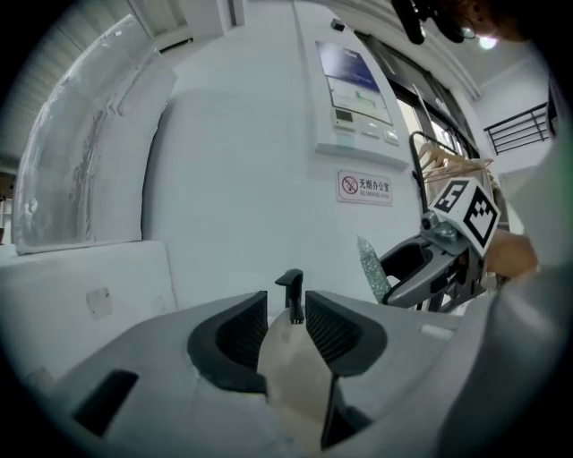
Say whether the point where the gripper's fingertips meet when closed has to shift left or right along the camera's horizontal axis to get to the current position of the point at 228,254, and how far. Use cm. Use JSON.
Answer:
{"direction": "left", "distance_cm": 18.5}

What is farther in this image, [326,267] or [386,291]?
[326,267]

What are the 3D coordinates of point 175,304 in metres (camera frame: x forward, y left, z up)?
(0.353, 0.390, -0.273)

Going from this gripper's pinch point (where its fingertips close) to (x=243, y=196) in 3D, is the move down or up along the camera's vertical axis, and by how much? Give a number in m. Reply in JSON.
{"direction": "up", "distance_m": 0.148}

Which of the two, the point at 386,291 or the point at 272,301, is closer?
the point at 386,291

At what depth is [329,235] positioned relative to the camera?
428 millimetres

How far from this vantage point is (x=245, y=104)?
399 millimetres

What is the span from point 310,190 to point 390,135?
444mm

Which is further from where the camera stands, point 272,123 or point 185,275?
point 272,123

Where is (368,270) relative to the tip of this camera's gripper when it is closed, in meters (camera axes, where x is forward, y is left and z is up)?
(0.030, -0.087, 0.002)

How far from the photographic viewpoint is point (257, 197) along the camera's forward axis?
0.407 m

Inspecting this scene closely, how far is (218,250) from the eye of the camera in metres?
0.386

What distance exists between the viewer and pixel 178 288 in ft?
1.188

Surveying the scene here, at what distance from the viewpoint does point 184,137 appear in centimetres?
37.6

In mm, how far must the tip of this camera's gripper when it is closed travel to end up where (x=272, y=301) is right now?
350

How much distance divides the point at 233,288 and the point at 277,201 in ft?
1.004

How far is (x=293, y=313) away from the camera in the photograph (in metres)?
0.237

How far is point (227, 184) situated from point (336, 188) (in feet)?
1.165

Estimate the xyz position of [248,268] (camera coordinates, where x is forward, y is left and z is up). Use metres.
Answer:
(0.395, 0.117, -0.129)

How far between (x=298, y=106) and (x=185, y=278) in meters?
0.743

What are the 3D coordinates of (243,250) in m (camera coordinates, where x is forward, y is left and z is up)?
(0.396, 0.133, -0.070)

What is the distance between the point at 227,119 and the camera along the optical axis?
1.291 ft

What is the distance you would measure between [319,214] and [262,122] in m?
0.380

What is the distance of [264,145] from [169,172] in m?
0.351

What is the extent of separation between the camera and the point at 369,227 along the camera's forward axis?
44.5 centimetres
